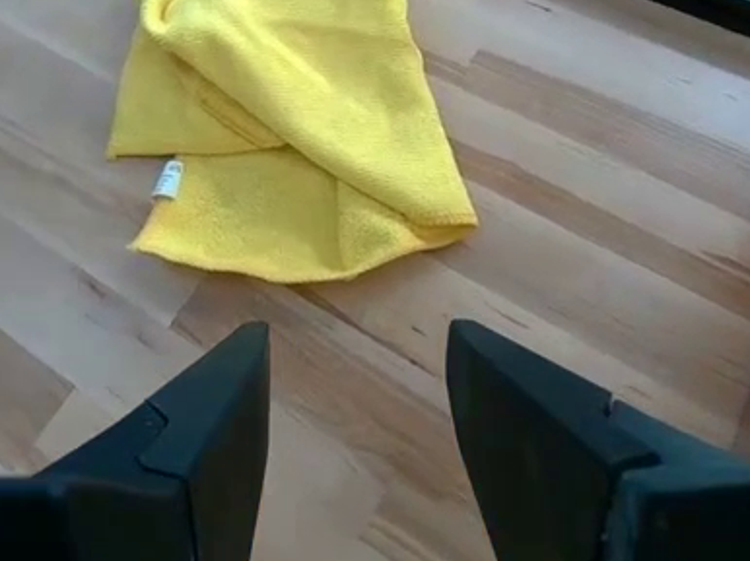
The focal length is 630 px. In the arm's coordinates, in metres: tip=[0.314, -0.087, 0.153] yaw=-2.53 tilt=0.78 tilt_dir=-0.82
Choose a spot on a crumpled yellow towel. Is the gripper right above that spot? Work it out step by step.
Crumpled yellow towel: at (286, 84)
Going straight down, the gripper lands at: (389, 443)
Gap right in the image ≈ -0.037 m
Gap up in the image ≈ 0.156 m
Image right, in the arm's axes = (cos(yaw), sin(yaw)) = (cos(-2.53), sin(-2.53)) = (-0.819, -0.574)
Image up, in the arm's axes = (-sin(yaw), cos(yaw)) = (0.574, -0.819)
Move = gap right · image right + gap up · image up = -0.037 · (-0.819, -0.574) + 0.156 · (0.574, -0.819) = (0.120, -0.107) m
New position = tip + move = (0.314, -0.087) + (0.120, -0.107) = (0.434, -0.194) m
Distance to move = √(0.120² + (-0.107)²) = 0.161 m
Lined up (within 0.02 m)? 0.161 ≥ 0.02, so no
